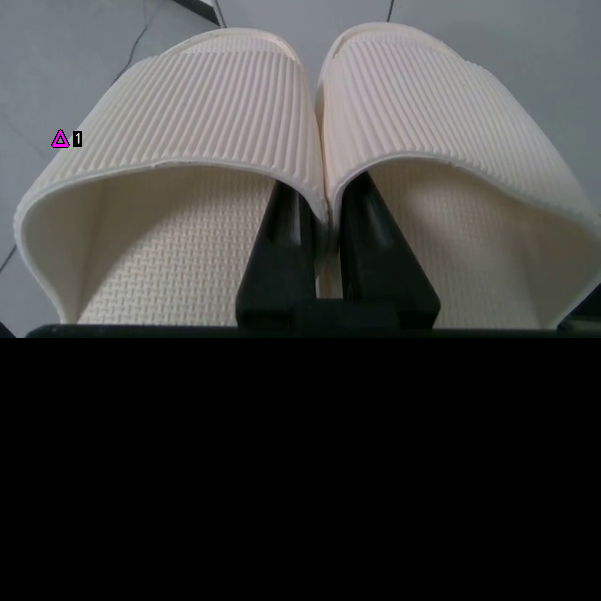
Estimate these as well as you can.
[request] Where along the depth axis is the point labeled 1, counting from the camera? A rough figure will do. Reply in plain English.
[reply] The point labeled 1 appears at a camera distance of 92cm.
